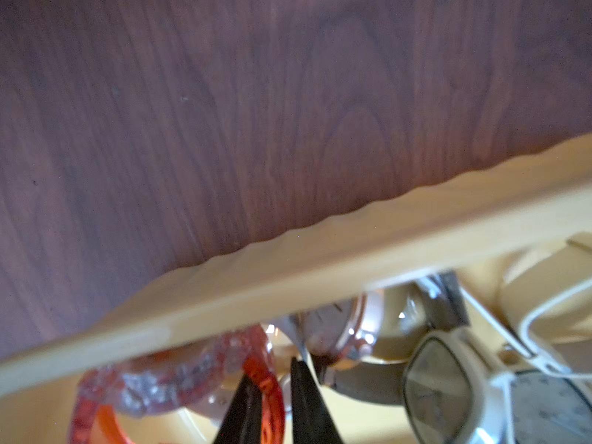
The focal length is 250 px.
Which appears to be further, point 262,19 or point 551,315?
point 551,315

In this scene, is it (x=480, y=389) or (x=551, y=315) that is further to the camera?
(x=551, y=315)

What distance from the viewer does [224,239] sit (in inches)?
4.15

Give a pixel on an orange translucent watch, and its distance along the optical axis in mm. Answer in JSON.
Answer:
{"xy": [266, 392], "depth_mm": 81}

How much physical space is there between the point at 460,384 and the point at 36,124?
0.181 metres

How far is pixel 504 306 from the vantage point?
4.36 inches

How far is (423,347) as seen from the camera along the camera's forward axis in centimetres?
9.9

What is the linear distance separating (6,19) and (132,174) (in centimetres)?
6.5

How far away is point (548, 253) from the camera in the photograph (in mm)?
106

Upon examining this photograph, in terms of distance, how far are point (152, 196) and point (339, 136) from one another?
3.13 inches

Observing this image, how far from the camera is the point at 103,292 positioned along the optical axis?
114 millimetres

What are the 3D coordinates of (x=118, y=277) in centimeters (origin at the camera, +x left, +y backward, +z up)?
(8.4, -11.1, -2.4)

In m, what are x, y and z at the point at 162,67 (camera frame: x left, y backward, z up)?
(0.049, -0.089, 0.053)

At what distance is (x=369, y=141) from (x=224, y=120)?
5.5 centimetres

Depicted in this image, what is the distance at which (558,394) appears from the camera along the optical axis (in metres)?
0.105

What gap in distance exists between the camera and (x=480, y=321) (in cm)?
11.5

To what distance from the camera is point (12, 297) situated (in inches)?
4.54
